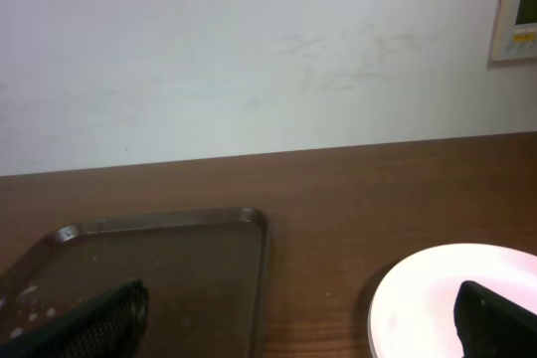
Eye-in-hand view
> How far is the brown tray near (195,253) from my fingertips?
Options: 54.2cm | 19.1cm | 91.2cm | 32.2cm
32.2cm
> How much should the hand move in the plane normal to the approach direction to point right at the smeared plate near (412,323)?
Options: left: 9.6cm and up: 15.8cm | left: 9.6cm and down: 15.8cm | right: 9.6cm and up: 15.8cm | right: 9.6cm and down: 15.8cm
right: 9.6cm and down: 15.8cm
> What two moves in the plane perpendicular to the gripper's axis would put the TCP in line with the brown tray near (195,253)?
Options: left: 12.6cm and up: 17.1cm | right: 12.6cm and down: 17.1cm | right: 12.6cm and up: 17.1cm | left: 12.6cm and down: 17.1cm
left: 12.6cm and down: 17.1cm
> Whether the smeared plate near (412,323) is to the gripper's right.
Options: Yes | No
Yes
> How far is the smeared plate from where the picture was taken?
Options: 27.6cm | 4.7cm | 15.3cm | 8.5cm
27.6cm
